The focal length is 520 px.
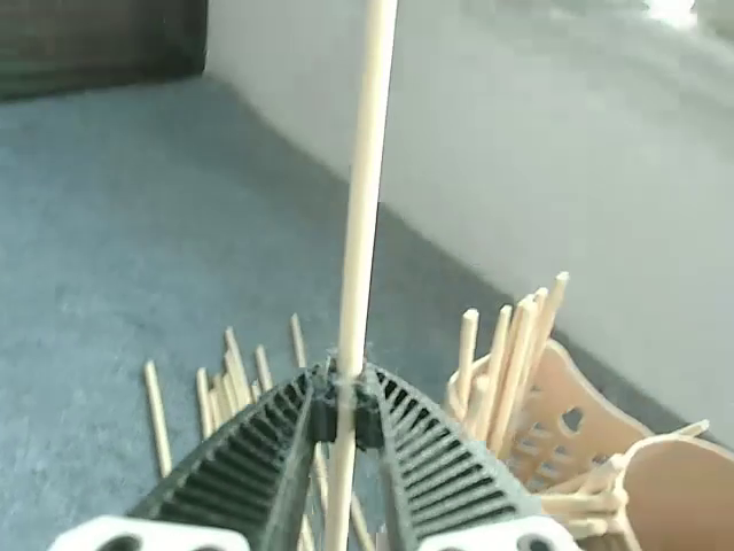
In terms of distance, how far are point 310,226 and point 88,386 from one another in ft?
0.85

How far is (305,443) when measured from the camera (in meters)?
0.10

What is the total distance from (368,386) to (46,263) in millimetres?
409

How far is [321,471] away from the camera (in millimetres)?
348

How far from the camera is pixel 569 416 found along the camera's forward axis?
0.44 m

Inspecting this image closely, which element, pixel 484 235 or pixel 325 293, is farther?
pixel 484 235

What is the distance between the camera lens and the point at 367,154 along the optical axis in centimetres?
11.2

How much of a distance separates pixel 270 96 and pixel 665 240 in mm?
492

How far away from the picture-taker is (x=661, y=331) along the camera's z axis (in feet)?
1.49

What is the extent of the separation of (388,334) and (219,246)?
0.18m

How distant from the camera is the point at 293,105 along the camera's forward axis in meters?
0.65

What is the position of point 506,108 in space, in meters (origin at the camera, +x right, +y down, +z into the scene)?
(0.112, -0.149, 0.461)

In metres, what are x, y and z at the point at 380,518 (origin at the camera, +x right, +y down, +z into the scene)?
(0.000, 0.157, 0.337)

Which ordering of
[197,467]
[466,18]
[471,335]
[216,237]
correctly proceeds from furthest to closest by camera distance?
[216,237]
[466,18]
[471,335]
[197,467]

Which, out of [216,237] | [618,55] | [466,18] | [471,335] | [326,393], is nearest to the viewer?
[326,393]

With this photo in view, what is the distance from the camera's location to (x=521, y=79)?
1.448ft

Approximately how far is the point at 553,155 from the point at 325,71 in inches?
11.16

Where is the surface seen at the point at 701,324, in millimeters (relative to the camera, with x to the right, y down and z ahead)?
(264, 40, 427)

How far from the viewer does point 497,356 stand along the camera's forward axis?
0.810ft

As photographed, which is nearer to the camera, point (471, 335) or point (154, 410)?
point (471, 335)

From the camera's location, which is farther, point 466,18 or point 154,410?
point 466,18

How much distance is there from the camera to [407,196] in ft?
1.90

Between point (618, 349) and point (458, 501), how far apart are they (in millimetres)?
455
